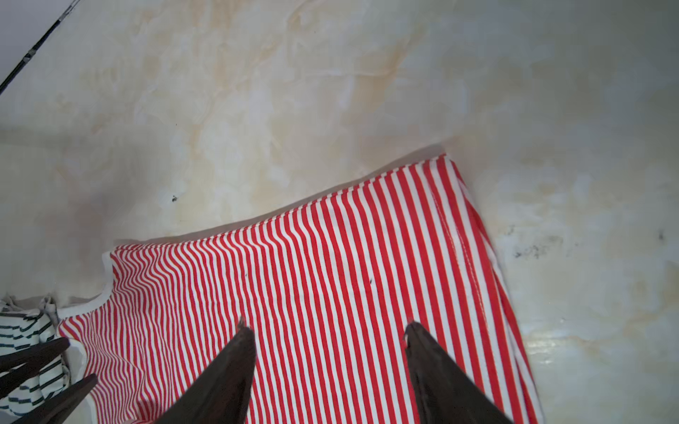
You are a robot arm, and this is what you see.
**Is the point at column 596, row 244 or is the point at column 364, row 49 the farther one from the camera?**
Of the point at column 596, row 244 and the point at column 364, row 49, the one with the larger depth is the point at column 364, row 49.

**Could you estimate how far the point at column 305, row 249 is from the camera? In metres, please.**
Relative to the camera, the point at column 305, row 249 sits at a depth of 0.209m.

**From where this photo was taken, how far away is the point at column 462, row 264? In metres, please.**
The distance from the camera to the point at column 462, row 264 comes out to 0.164m.

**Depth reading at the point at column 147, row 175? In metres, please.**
The point at column 147, row 175 is at a depth of 0.285m.

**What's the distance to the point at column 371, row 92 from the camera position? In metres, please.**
The point at column 371, row 92 is at a depth of 0.184m.

